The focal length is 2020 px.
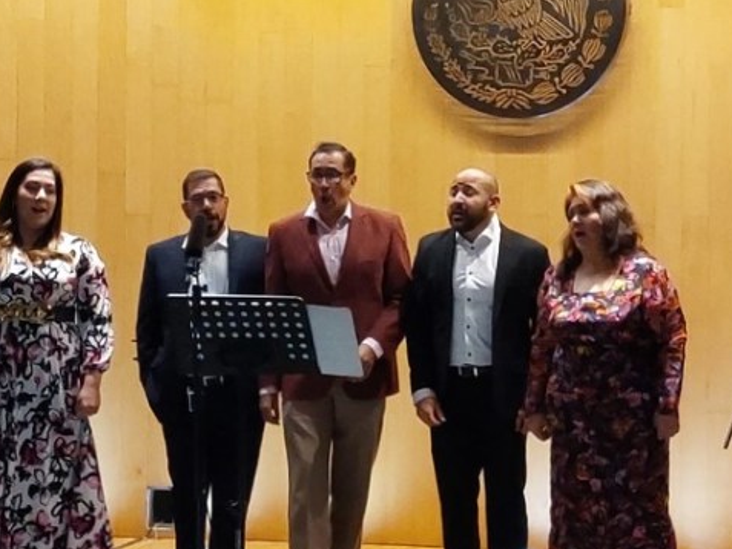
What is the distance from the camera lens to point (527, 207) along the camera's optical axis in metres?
7.70

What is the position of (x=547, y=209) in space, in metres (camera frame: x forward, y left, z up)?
(7.67, -0.69, 0.25)

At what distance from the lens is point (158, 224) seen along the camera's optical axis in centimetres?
792

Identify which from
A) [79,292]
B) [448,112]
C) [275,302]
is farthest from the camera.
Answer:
[448,112]

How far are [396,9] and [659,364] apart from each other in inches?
103

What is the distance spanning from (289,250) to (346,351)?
108 cm

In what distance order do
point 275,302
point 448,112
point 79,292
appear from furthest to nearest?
1. point 448,112
2. point 79,292
3. point 275,302

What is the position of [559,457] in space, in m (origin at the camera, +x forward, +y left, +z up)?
(5.73, -0.55, -0.52)

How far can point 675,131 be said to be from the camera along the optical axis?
751 centimetres

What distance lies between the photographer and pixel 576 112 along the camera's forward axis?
25.0 ft

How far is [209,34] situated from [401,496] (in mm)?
1950

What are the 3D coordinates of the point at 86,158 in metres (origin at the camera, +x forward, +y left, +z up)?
(7.94, 1.10, 0.46)

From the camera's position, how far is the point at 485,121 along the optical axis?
773 centimetres

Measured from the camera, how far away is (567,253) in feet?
18.9

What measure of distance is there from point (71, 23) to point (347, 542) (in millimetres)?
2697

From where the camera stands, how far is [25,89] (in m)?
7.93

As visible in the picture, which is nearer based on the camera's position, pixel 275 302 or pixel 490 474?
pixel 275 302

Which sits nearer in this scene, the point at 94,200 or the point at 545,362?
the point at 545,362

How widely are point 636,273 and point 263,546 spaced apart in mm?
2737

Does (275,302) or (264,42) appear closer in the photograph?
(275,302)

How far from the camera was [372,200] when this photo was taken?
783 cm

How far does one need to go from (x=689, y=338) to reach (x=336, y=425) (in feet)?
5.97

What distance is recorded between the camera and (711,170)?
746 centimetres
